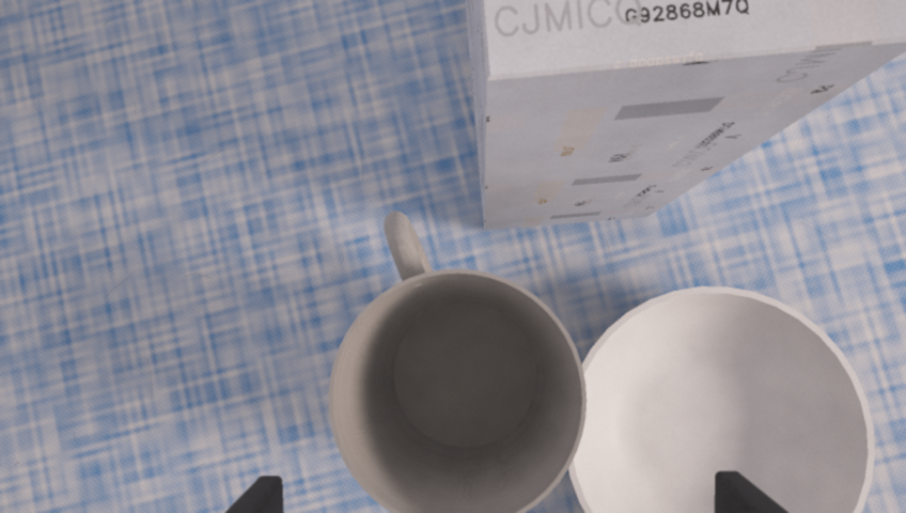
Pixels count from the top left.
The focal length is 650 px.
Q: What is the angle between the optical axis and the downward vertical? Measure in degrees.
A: 6 deg
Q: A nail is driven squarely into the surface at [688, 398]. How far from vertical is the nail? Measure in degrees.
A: 0 deg
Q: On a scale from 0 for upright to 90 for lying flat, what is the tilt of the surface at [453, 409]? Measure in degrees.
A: 90 deg
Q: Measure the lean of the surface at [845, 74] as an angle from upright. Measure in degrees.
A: 0 deg
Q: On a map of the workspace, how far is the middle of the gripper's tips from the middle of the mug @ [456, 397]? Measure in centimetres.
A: 1.6 centimeters
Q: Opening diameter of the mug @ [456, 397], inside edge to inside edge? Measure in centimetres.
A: 8.8 centimeters
